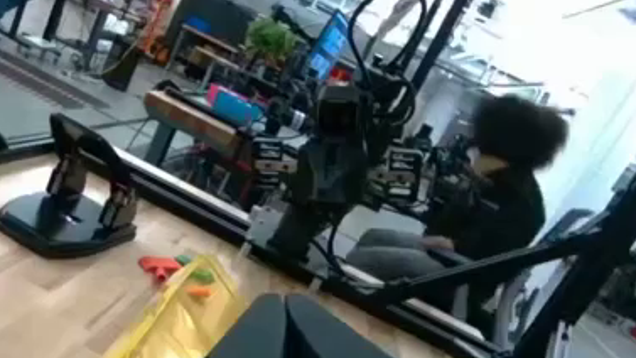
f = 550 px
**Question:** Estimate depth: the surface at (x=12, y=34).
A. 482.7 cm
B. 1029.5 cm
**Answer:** A. 482.7 cm

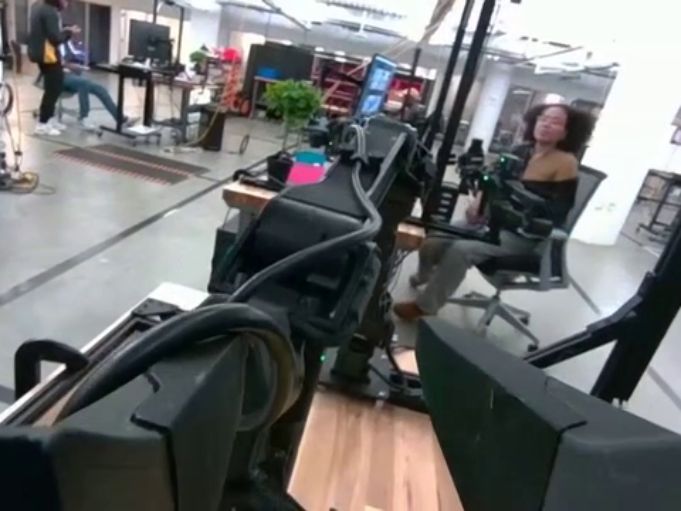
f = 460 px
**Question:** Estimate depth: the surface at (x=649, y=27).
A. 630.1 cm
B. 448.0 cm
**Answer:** B. 448.0 cm

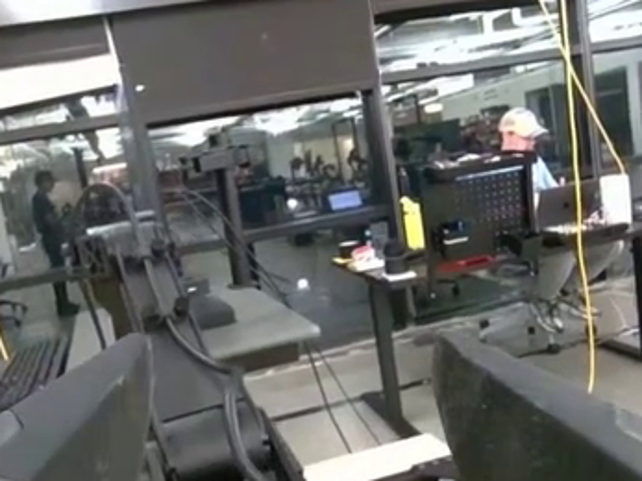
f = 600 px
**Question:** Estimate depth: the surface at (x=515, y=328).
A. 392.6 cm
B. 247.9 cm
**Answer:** A. 392.6 cm

